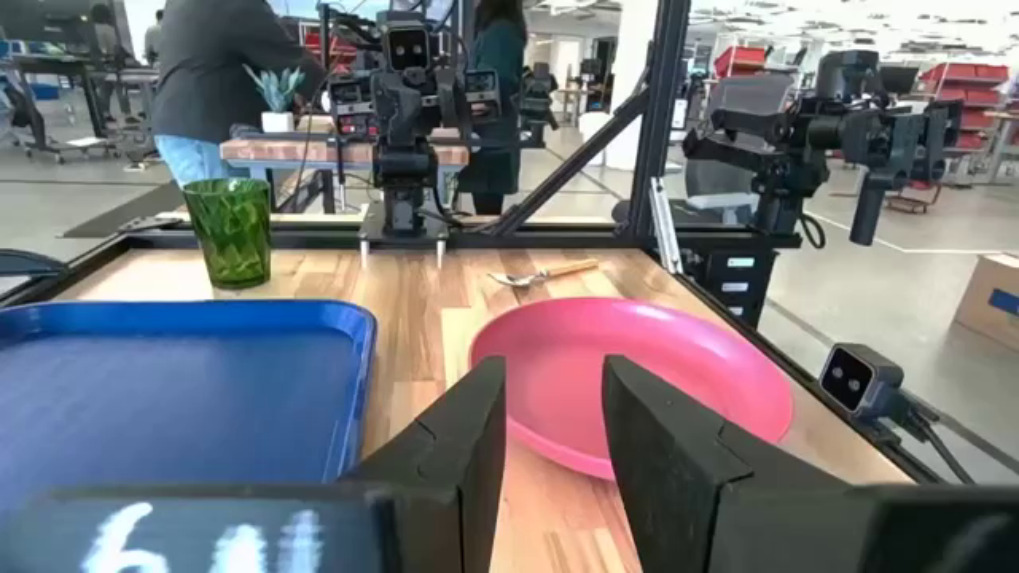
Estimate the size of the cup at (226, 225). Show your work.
Physical size: about 13.0 cm
Edge pixels: (225, 179), (229, 288)
Apparent size = sqrt((229 - 225)^2 + (288 - 179)^2) = 109 px
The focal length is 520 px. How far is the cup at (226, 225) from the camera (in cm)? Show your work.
Distance from the camera = focal length * physical size / apparent size = 520 * 13.0 / 109 = 62.0 cm
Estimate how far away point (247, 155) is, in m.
1.648
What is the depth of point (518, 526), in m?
0.303
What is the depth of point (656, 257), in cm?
78.6
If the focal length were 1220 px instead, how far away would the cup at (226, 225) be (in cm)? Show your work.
Distance from the camera = focal length * physical size / apparent size = 1220 * 13.0 / 109 = 145.5 cm
